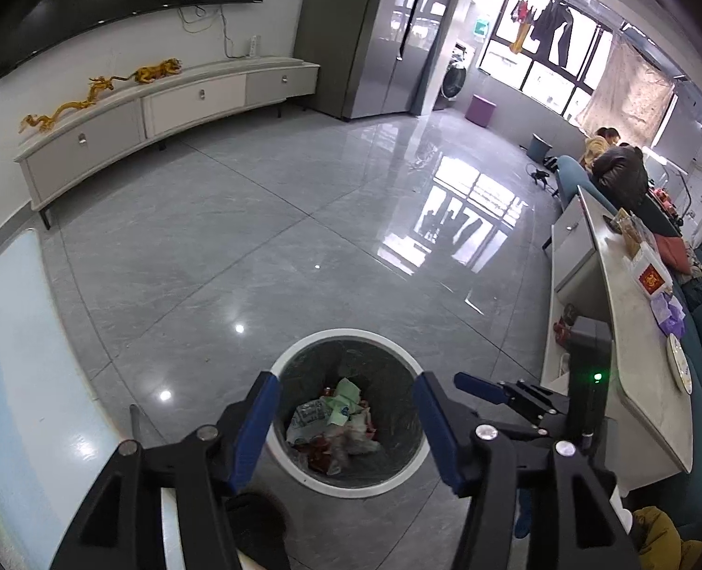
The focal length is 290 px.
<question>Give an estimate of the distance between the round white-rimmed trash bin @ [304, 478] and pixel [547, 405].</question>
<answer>27.9 cm.</answer>
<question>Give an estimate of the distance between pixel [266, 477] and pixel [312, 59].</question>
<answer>222.5 cm.</answer>
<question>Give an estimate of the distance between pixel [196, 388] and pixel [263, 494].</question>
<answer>28.2 cm.</answer>
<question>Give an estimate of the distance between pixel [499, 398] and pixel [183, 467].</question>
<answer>25.2 cm.</answer>
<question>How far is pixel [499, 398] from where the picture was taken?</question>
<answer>22.2 cm.</answer>
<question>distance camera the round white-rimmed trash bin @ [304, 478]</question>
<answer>28.8 cm.</answer>
